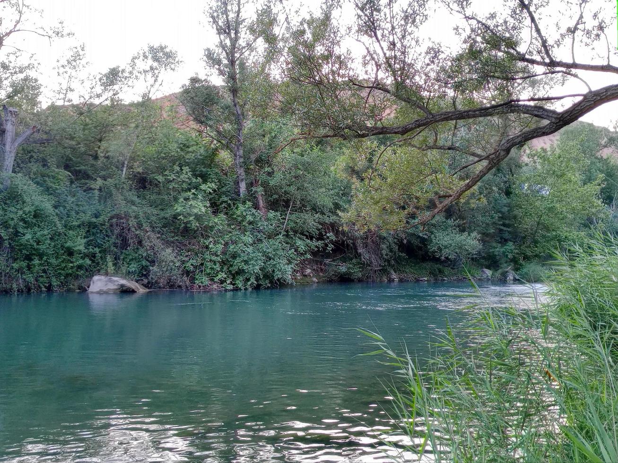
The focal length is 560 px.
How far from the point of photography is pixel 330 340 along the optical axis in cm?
1152

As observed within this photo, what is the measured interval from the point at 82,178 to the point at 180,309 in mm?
11527

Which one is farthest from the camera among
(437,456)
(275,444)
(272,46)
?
(272,46)

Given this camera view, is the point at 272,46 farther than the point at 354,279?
No

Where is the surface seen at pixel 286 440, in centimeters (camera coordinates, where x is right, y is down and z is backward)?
(-22, 205, -551)

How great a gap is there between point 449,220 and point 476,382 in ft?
92.3

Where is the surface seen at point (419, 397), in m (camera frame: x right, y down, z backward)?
(0.84, 1.26, -4.28)

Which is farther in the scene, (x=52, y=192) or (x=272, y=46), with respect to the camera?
(x=52, y=192)

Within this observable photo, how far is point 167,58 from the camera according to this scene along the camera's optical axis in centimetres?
2825

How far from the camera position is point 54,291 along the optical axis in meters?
21.6

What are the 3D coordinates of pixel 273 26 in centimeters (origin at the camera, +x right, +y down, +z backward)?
(-66, -377, -1033)

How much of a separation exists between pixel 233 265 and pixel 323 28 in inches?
623

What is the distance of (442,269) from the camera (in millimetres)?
33719

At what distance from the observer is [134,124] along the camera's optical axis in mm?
25500

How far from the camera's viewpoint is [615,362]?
192 inches

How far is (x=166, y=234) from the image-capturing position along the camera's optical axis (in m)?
24.6

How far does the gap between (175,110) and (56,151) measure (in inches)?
293

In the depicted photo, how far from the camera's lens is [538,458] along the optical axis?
3.12m

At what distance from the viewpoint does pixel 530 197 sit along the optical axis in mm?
36906

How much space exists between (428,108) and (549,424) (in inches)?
257

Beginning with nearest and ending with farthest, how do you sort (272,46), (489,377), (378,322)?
(489,377)
(272,46)
(378,322)

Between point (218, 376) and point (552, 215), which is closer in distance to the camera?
point (218, 376)

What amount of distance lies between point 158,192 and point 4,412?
794 inches
